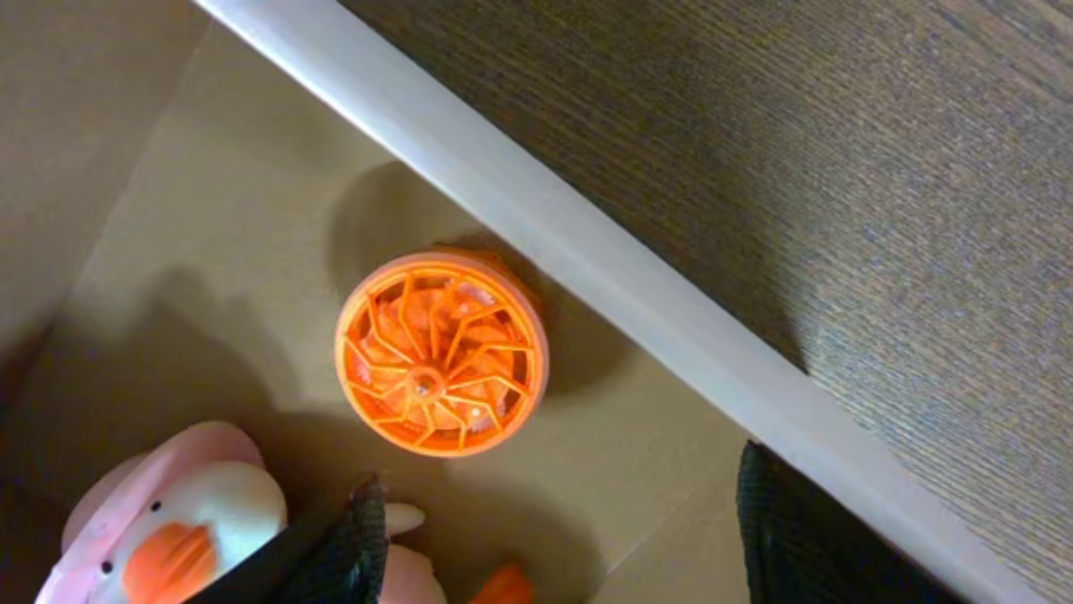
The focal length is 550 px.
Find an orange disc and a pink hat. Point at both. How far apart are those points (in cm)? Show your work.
Orange disc: at (441, 343), depth: about 13.0 cm
Pink hat: at (210, 442), depth: about 14.5 cm
Difference across the image: about 7.1 cm
Depth difference = 14.5 - 13.0 = 1.5 cm
Total distance = sqrt(difference across the image^2 + depth difference^2) = sqrt(7.1^2 + 1.5^2) = 7.3 cm
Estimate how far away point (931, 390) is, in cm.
15.1
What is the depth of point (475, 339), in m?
0.13
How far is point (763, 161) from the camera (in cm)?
13.8
